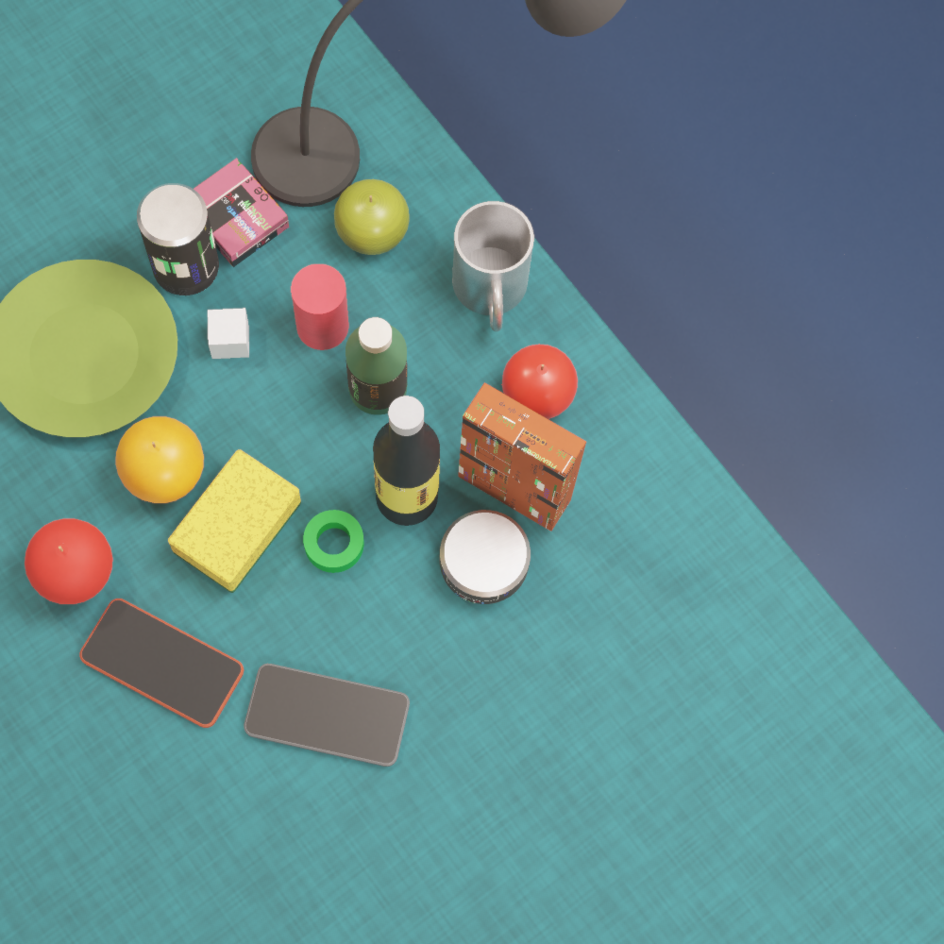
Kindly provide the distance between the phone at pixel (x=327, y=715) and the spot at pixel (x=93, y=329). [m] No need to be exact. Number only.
0.5
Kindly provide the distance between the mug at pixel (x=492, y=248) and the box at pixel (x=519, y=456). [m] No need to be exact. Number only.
0.3
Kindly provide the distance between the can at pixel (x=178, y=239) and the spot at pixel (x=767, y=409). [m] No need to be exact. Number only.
1.0
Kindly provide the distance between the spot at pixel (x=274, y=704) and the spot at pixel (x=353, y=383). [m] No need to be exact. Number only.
0.3
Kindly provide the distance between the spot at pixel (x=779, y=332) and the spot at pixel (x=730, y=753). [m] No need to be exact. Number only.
0.9
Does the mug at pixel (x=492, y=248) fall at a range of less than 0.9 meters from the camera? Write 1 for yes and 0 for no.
0
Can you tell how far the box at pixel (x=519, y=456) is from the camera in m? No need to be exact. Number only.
1.7
